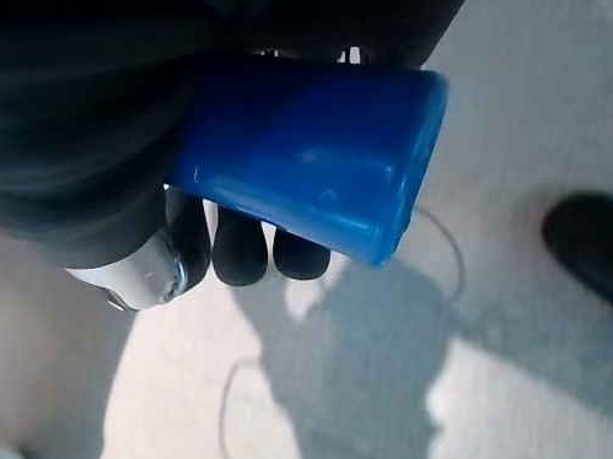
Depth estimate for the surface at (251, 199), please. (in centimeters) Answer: about 7 centimeters
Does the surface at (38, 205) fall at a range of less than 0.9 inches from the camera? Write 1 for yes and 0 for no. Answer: 0
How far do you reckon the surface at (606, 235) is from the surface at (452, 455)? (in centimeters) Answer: about 23 centimeters
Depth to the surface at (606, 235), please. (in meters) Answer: about 0.35 meters
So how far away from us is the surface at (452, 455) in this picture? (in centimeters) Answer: about 35 centimeters
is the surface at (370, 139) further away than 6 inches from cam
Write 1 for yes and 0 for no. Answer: 0
